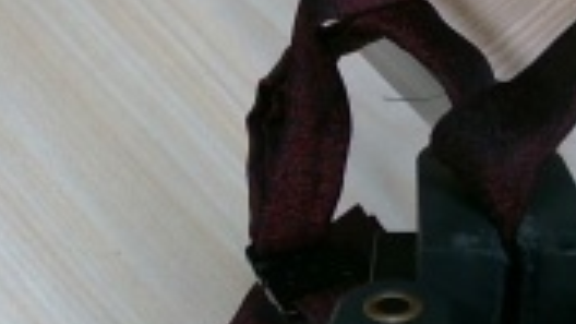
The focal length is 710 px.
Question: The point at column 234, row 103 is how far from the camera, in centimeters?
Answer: 24.9 cm

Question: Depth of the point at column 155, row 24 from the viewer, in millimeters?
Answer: 258 mm

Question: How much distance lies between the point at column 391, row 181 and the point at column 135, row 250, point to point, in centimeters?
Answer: 8.5 cm

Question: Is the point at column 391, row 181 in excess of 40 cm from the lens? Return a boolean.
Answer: false

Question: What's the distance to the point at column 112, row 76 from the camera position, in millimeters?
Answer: 255 mm

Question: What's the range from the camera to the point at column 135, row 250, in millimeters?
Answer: 239 mm

